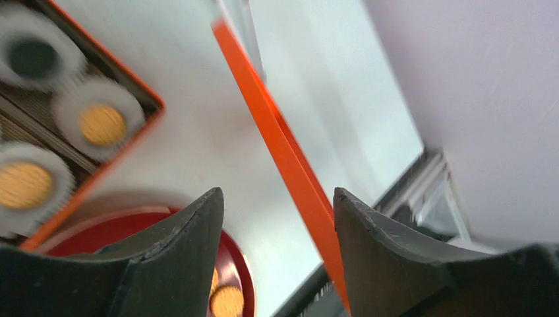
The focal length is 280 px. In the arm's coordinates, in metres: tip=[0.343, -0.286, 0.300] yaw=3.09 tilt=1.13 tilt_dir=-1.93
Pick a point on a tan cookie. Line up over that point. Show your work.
Tan cookie: at (26, 179)
Going straight down, the gripper lands at: (170, 200)
Gap right in the picture ≈ -0.150 m
Gap up in the picture ≈ 0.021 m
Picture right, in the arm's axes = (cos(yaw), sin(yaw)) = (cos(3.09), sin(3.09)) = (-0.999, 0.052)
Picture up, in the arm's axes = (-sin(yaw), cos(yaw)) = (-0.052, -0.999)
Move = gap right · picture right + gap up · picture up = -0.150 · (-0.999, 0.052) + 0.021 · (-0.052, -0.999) = (0.149, -0.029) m
Goal = tip + move = (0.343, -0.286) + (0.149, -0.029) = (0.492, -0.315) m
Length of the move = √(0.149² + (-0.029)²) = 0.152 m
Lined up already (within 0.02 m)? 0.152 ≥ 0.02, so no
